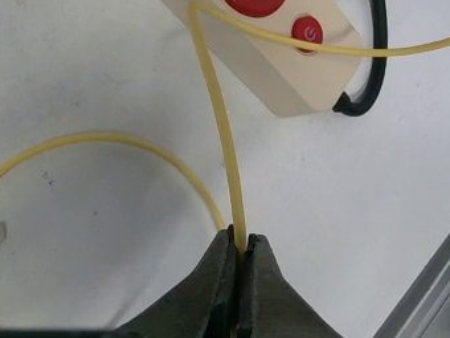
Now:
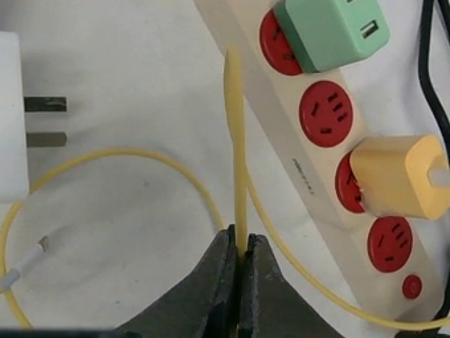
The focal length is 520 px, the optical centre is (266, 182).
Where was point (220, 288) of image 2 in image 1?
on the gripper
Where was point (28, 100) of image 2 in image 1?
out of view
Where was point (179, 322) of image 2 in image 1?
on the gripper
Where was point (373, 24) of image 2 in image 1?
out of view
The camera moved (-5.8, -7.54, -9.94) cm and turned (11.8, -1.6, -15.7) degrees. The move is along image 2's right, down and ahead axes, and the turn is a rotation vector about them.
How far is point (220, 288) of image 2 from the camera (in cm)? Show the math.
Match in image 1: it moves with the camera, so can't triangulate
Depth ≈ 10.1 cm
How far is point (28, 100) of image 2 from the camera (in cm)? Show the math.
Match in image 1: out of view, so can't triangulate
Depth ≈ 20.4 cm
